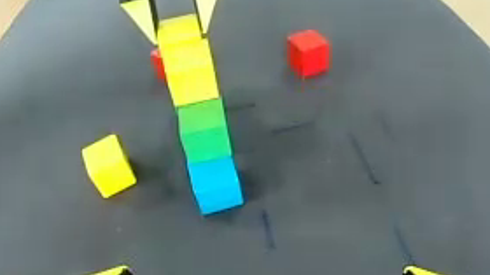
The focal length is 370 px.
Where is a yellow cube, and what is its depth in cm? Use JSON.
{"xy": [107, 165], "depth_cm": 24.8}
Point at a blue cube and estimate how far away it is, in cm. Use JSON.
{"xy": [217, 186], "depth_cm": 23.9}
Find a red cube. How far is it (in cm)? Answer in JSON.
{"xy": [310, 51], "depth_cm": 33.4}
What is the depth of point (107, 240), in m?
0.239
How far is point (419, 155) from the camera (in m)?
0.279
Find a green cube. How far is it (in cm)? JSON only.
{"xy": [205, 139], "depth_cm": 22.8}
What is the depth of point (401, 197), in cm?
25.4
